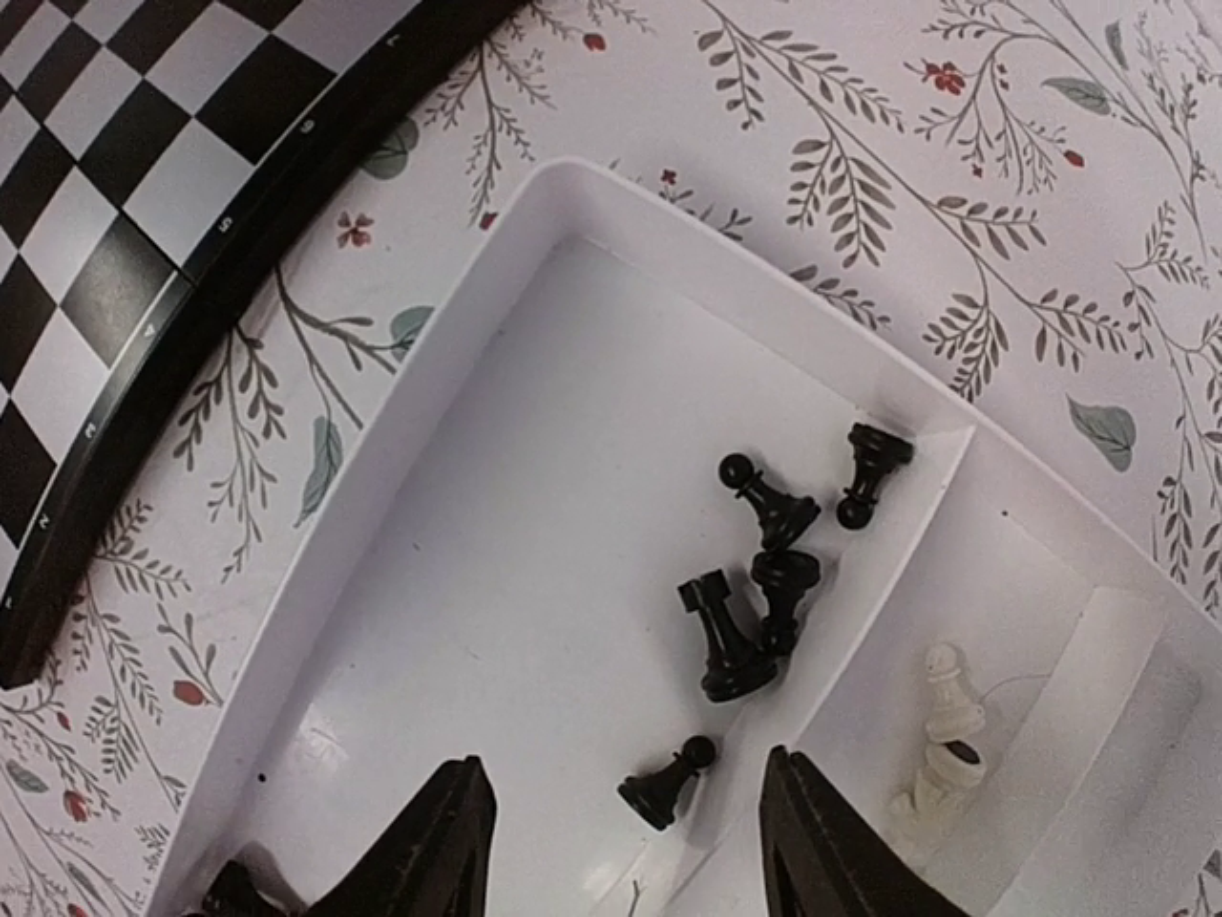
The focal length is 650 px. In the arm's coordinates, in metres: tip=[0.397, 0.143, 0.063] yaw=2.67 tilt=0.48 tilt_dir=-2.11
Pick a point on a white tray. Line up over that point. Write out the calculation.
White tray: pixel (478, 602)
Where the gripper would land: (612, 687)
Error right in the image ≈ -0.031 m
Error up in the image ≈ 0.020 m
Image right, in the arm's axes = (cos(yaw), sin(yaw)) = (cos(2.67), sin(2.67)) = (-0.891, 0.454)
Image up, in the arm's axes = (-sin(yaw), cos(yaw)) = (-0.454, -0.891)
Move = error right × image right + error up × image up = -0.031 × (-0.891, 0.454) + 0.020 × (-0.454, -0.891) = (0.019, -0.032) m
Target = tip + move = (0.397, 0.143) + (0.019, -0.032) = (0.416, 0.111) m
Length of the move = √(0.019² + (-0.032)²) = 0.037 m
Lined up before moving (within 0.02 m)? 0.037 ≥ 0.02, so no
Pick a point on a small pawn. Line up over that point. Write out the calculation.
Small pawn: pixel (652, 793)
Where the gripper would land: (612, 687)
Error right in the image ≈ 0.008 m
Error up in the image ≈ -0.025 m
Image right, in the arm's axes = (cos(yaw), sin(yaw)) = (cos(2.67), sin(2.67)) = (-0.891, 0.454)
Image up, in the arm's axes = (-sin(yaw), cos(yaw)) = (-0.454, -0.891)
Move = error right × image right + error up × image up = 0.008 × (-0.891, 0.454) + (-0.025) × (-0.454, -0.891) = (0.004, 0.026) m
Target = tip + move = (0.397, 0.143) + (0.004, 0.026) = (0.401, 0.169) m
Length of the move = √(0.004² + 0.026²) = 0.026 m
Lined up before moving (within 0.02 m)? 0.026 ≥ 0.02, so no
